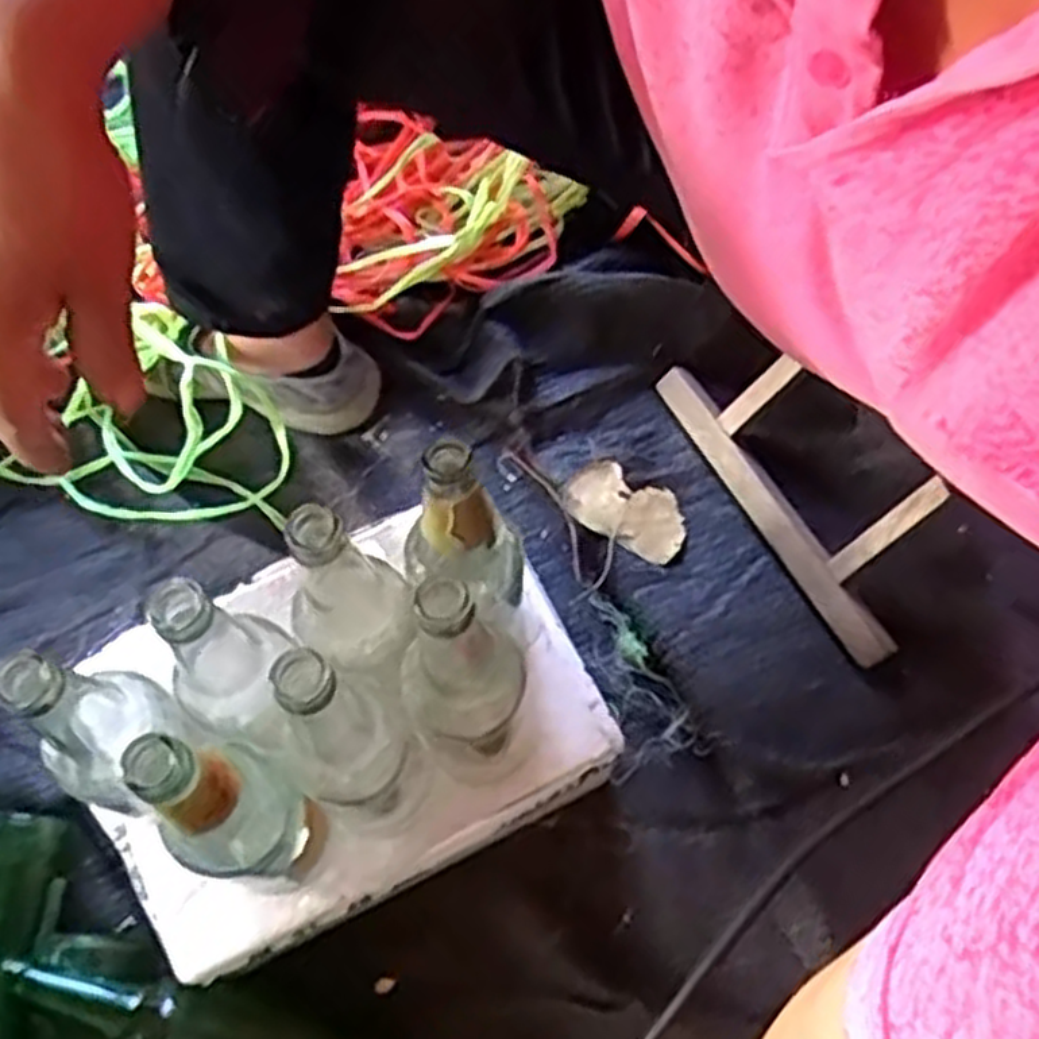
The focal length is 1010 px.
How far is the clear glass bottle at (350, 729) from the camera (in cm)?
53.8
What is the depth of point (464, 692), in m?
0.52
